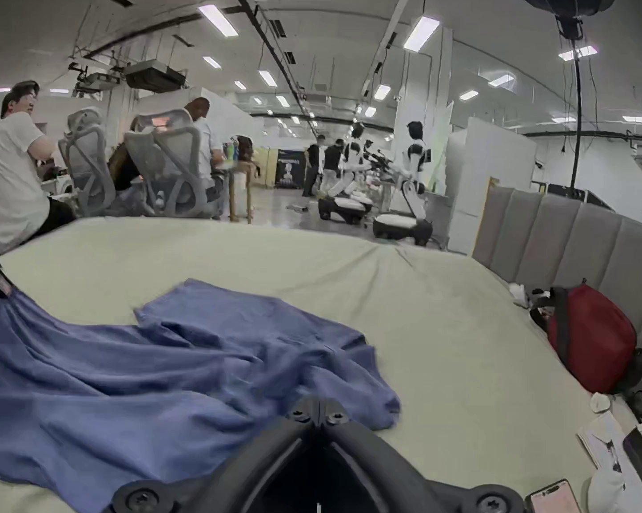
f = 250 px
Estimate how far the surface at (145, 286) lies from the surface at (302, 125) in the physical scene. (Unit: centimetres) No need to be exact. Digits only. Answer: 799
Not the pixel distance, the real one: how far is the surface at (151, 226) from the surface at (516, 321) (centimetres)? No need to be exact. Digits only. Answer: 125
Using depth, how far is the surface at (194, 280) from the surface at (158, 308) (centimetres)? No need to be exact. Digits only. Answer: 12
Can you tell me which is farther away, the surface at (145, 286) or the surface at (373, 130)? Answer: surface at (373, 130)
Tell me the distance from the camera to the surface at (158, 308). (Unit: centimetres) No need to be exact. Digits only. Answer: 36
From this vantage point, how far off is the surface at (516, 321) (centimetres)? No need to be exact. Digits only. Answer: 48
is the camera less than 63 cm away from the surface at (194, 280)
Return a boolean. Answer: True
